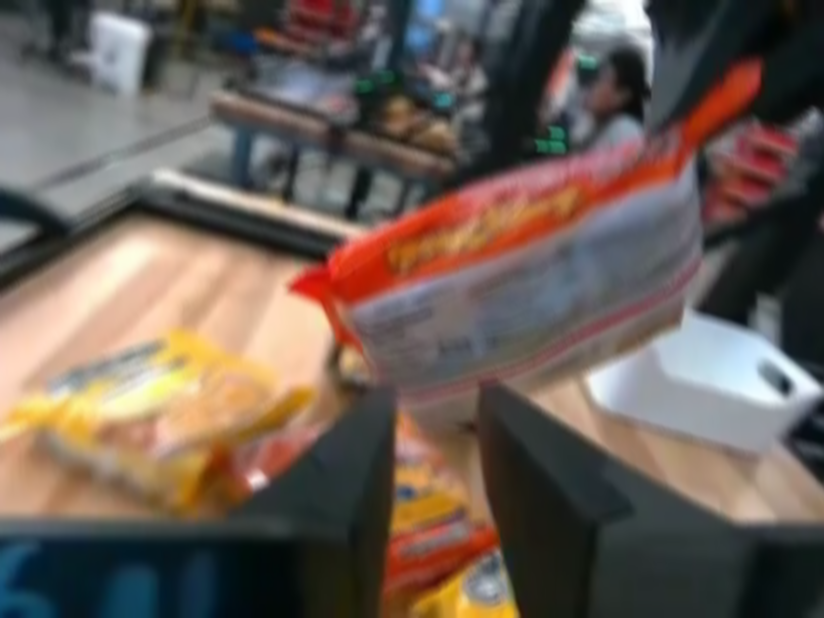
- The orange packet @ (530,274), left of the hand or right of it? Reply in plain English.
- The lateral correction needed for the orange packet @ (530,274) is to the right.
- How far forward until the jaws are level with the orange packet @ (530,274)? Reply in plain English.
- The approach-axis offset between the TCP and the orange packet @ (530,274) is 0.057 m.
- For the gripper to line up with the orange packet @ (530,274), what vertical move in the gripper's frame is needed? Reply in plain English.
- The tool-frame vertical offset from the gripper line to the orange packet @ (530,274) comes out to 0.012 m up.
